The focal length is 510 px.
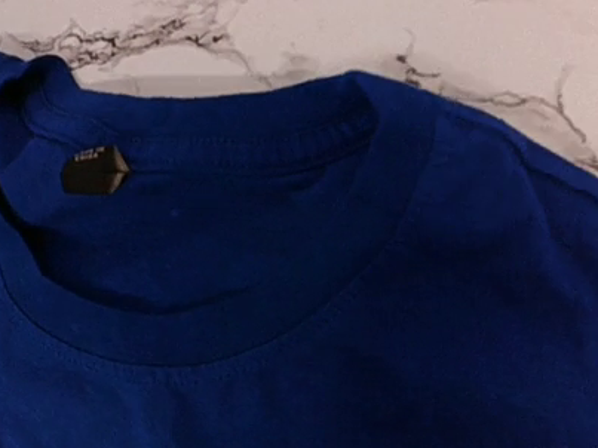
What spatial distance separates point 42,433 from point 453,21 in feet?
0.62

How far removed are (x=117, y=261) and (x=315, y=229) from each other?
60mm

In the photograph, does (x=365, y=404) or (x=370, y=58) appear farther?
(x=370, y=58)

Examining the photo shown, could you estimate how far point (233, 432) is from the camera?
0.416 ft

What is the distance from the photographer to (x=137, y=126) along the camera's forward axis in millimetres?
151

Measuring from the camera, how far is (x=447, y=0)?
0.16 metres

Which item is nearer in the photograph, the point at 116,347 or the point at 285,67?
the point at 116,347

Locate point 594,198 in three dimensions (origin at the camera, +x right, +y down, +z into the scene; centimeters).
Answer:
(8.1, -0.8, 12.4)

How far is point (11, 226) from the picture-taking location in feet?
0.51

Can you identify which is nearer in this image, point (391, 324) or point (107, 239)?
point (391, 324)

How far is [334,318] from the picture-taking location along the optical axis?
0.13 meters

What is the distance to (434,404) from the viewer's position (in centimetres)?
12.0

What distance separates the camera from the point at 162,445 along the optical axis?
128 millimetres

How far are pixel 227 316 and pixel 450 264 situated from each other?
6.1 cm

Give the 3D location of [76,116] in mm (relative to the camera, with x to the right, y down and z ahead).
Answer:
(-74, -37, 158)

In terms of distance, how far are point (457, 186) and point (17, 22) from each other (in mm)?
209

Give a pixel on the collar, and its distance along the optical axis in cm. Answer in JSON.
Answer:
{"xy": [195, 336], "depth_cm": 13.6}

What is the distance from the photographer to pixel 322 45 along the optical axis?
16.6 cm
